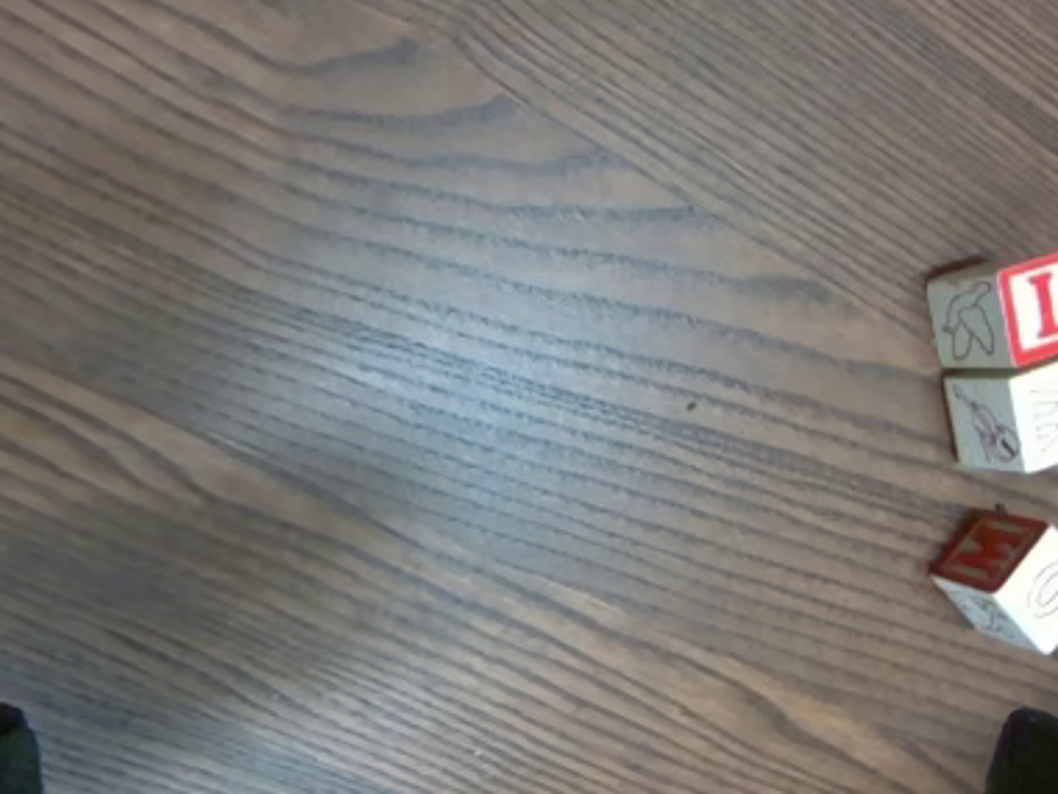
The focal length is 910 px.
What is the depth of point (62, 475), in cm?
22.9
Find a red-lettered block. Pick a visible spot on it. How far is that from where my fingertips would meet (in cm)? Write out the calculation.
Where the fingertips would meet: pixel (489, 760), depth ≈ 9.5 cm
Red-lettered block: pixel (1012, 575), depth ≈ 27.4 cm
Ahead = object depth - fingertip depth = 27.4 - 9.5 = 17.9 cm
Right of the fingertips ≈ 15.8 cm
Down from the fingertips ≈ 0.8 cm
Total distance = sqrt(ahead^2 + right^2 + down^2) = sqrt(17.9^2 + 15.8^2 + 0.8^2) = 23.9 cm
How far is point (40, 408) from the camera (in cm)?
22.6
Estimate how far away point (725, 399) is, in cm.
27.9
